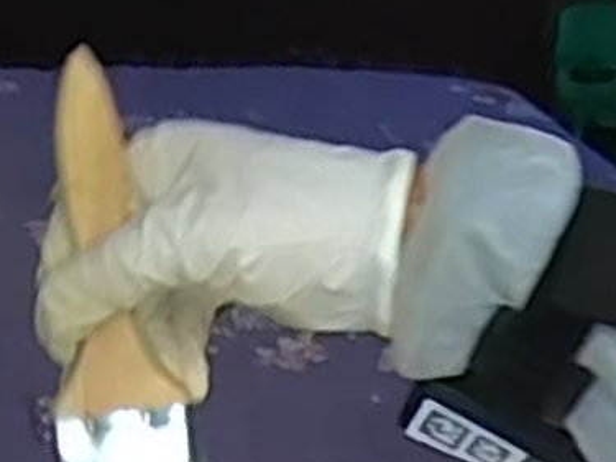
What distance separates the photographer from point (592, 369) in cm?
36.1

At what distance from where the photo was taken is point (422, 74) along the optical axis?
2904 mm

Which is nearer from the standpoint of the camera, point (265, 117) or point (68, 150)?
point (68, 150)

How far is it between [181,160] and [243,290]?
47 millimetres

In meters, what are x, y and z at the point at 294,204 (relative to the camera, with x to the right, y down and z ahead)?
(-0.004, -0.008, 0.371)

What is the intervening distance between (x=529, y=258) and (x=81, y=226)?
0.14 meters

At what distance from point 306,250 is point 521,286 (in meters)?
0.07

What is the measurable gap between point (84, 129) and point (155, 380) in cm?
8.3

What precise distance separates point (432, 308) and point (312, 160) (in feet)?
0.19

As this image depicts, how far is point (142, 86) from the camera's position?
8.774 feet

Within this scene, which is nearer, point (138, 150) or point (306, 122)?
point (138, 150)

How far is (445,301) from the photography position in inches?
14.40

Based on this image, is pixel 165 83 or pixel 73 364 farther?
pixel 165 83

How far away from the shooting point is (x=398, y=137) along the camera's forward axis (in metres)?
2.88

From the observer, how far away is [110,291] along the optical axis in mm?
370

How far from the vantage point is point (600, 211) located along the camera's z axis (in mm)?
375

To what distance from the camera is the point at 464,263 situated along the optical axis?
1.187 feet

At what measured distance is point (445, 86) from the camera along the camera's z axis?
9.438ft

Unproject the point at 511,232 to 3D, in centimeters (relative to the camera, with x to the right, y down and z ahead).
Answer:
(5.9, 0.1, 35.9)

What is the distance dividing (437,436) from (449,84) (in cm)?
250.4

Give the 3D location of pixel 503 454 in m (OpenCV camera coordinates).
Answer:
(0.066, 0.076, 0.420)
